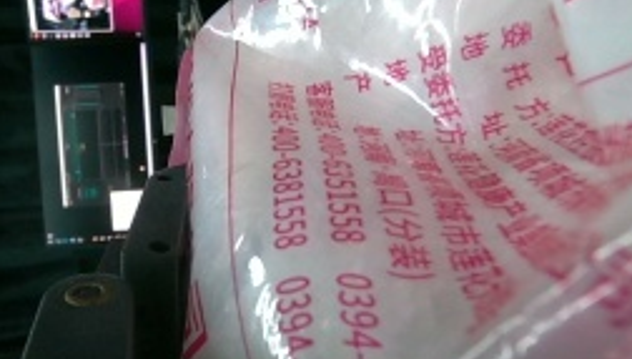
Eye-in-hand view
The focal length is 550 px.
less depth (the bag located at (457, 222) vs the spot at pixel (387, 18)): The bag located at (457, 222)
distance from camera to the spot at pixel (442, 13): 12.4 centimeters
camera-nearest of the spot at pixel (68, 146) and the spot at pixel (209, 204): The spot at pixel (209, 204)
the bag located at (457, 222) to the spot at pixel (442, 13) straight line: 6.0 centimeters
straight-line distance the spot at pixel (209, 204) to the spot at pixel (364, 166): 2.7 centimeters
